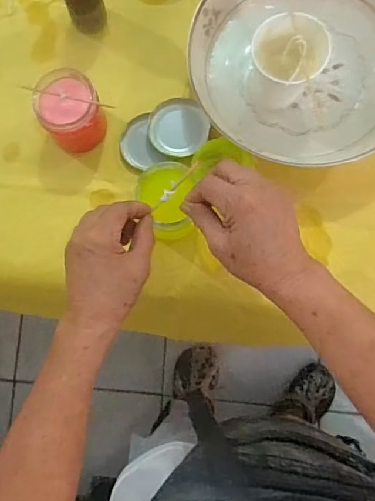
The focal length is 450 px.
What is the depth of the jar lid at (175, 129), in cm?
51.4
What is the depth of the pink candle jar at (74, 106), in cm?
49.6
